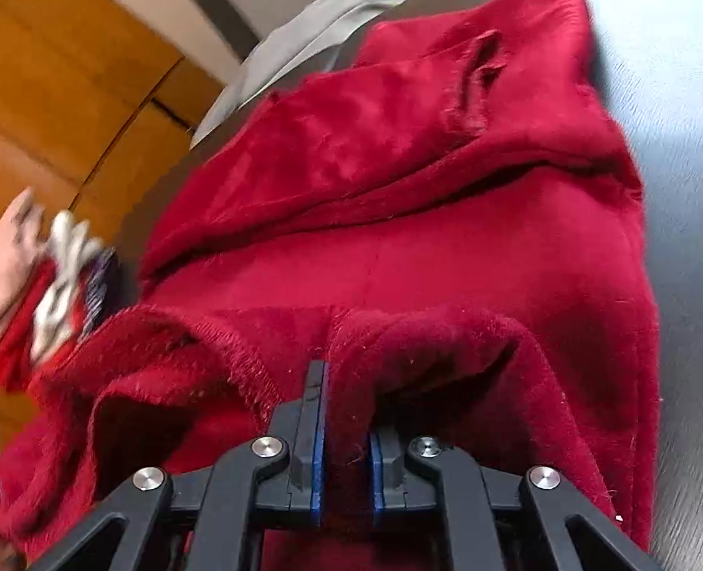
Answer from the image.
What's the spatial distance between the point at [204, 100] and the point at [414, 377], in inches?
around 64.2 in

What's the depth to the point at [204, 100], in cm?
around 137.7 cm

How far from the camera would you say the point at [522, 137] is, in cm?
around 13.0 cm

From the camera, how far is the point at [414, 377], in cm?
around 9.8 cm

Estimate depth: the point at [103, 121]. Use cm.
around 105.9 cm

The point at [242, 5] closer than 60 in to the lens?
yes

